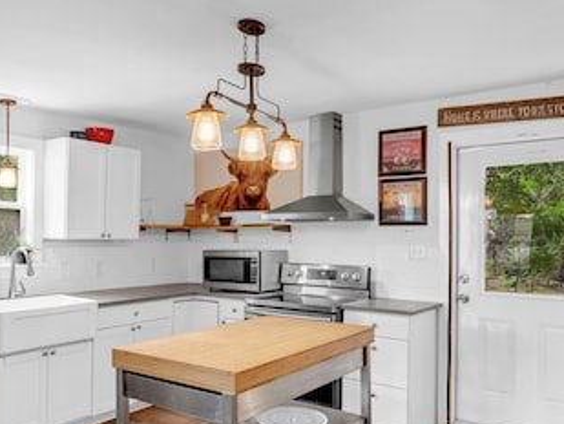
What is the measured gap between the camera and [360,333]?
2.85m

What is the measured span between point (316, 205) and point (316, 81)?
0.99 meters

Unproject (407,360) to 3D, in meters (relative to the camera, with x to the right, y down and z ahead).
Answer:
(0.79, 0.97, 3.86)

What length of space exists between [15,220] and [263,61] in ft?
7.45

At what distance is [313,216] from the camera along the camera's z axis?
4.34 m

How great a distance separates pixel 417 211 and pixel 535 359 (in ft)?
4.09

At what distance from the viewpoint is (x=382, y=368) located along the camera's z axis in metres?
3.96

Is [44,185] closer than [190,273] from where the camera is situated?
Yes

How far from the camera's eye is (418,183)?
4.46m

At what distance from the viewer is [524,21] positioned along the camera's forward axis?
9.67ft

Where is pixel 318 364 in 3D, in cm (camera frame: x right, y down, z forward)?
(15, 67, 254)

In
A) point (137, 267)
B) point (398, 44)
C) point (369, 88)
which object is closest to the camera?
point (398, 44)

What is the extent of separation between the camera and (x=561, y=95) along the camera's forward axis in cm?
402

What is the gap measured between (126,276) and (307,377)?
295 centimetres

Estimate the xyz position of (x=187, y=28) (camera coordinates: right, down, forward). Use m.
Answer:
(-0.46, -0.88, 2.75)

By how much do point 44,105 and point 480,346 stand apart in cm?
358

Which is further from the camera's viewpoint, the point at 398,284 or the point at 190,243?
the point at 190,243

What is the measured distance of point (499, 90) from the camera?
4213 millimetres

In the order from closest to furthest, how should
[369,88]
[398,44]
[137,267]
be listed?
[398,44] < [369,88] < [137,267]

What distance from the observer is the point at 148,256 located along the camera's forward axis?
5.27 m

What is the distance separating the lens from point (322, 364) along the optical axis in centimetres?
259

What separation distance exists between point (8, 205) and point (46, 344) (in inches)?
46.5
